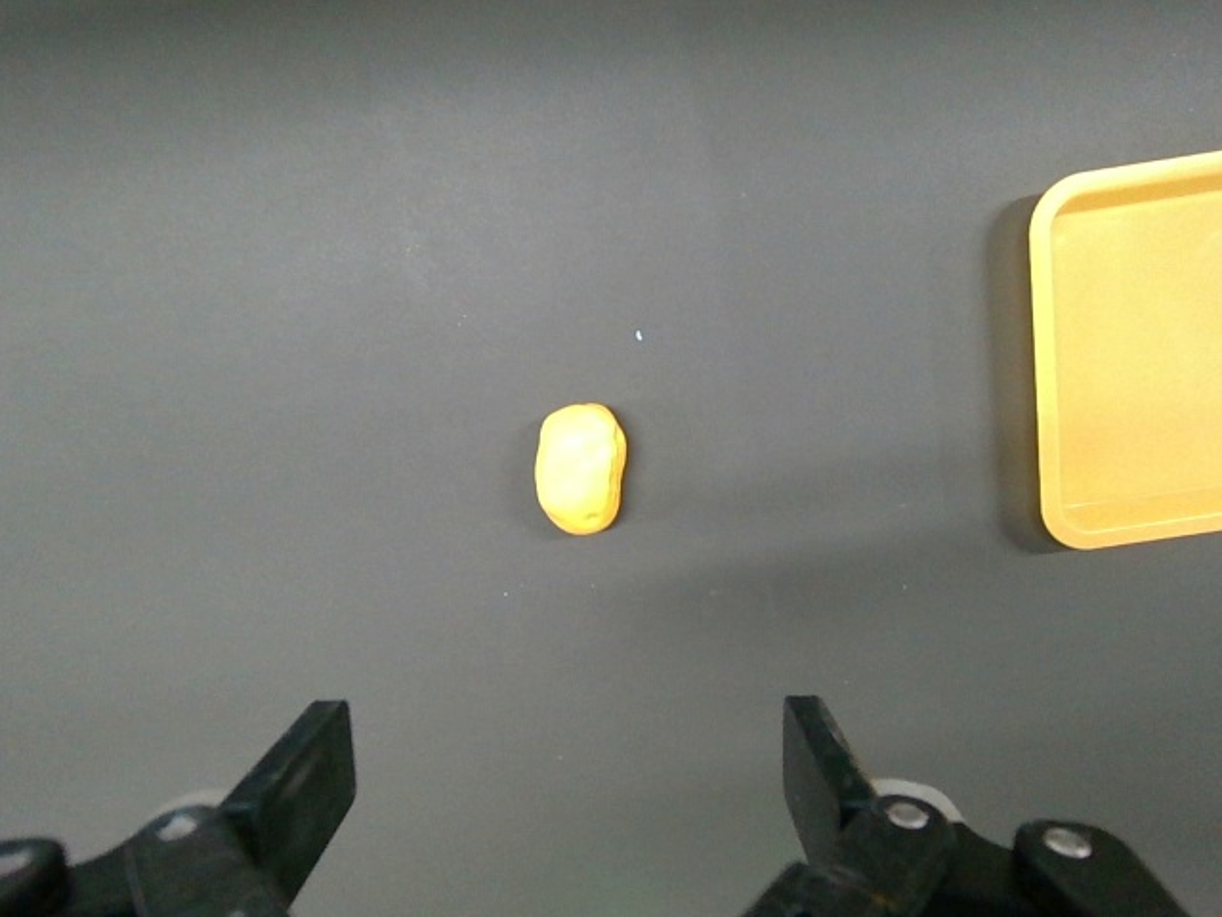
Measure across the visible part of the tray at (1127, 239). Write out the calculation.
Physical size ≈ 26.3 cm
Edge pixels: (1125, 167), (1125, 543)
Size in pixels = 543 - 167 = 376 px
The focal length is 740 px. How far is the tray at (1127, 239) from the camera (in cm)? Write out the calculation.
Distance from the camera = focal length * physical size / size in pixels = 740 * 26.3 / 376 = 51.8 cm
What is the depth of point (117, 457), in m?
0.552
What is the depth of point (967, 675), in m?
0.585
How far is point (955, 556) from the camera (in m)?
0.567
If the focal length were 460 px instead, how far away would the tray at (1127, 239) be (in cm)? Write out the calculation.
Distance from the camera = focal length * physical size / size in pixels = 460 * 26.3 / 376 = 32.2 cm
